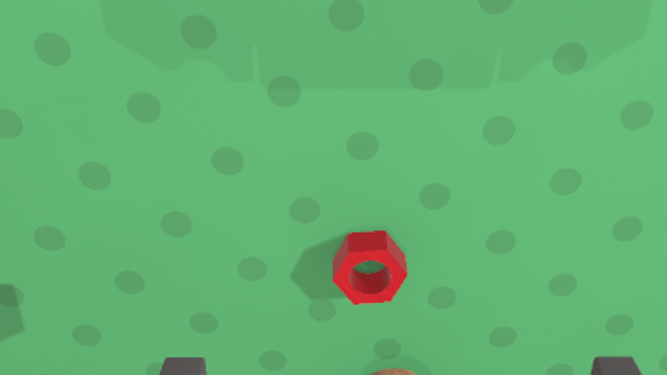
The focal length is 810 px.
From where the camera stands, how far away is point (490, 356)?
267 mm

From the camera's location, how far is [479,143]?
0.742 ft

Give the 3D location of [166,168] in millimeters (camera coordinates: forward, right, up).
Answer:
(230, -47, 5)

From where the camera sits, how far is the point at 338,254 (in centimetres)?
24.2

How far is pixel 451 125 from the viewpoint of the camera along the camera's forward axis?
0.22m

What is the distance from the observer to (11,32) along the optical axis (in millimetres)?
209

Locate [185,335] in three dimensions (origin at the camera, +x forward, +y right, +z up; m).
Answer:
(0.262, -0.047, -0.048)

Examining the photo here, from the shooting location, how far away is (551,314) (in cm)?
25.8

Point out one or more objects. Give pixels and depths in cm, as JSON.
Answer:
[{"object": "nut", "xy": [368, 282], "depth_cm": 24.5}]

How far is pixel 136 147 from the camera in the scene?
0.742ft

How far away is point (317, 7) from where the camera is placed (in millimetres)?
206
